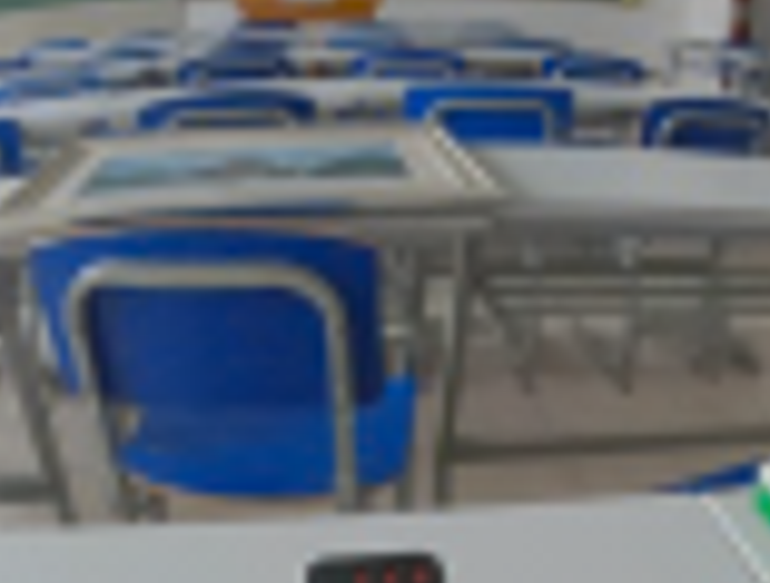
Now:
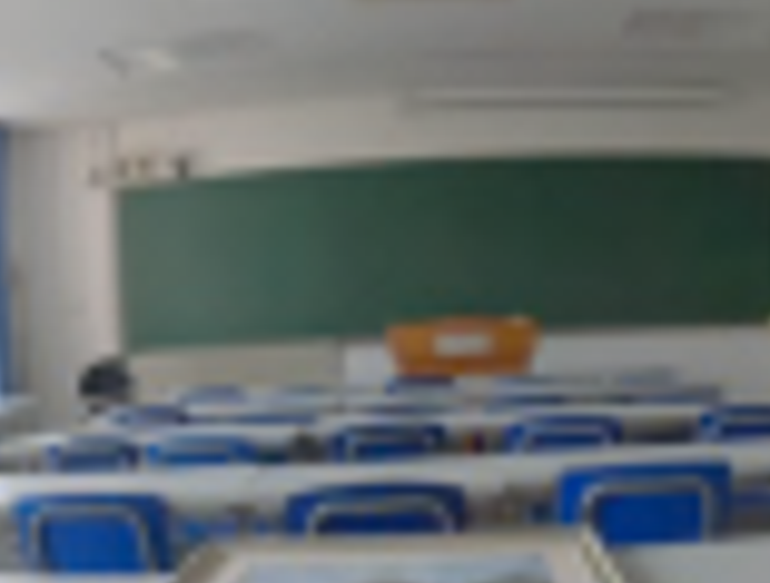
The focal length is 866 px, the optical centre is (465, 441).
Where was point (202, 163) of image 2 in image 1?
out of view
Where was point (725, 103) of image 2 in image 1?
out of view
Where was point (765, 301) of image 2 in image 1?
out of view
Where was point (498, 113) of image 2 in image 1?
out of view
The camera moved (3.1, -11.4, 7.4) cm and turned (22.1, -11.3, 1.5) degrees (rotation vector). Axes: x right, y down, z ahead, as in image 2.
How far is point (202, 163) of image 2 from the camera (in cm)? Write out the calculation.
In image 1: out of view, so can't triangulate
Depth by eye ~ 663.2 cm
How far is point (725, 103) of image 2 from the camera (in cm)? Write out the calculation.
In image 1: out of view, so can't triangulate
Depth by eye ~ 674.0 cm
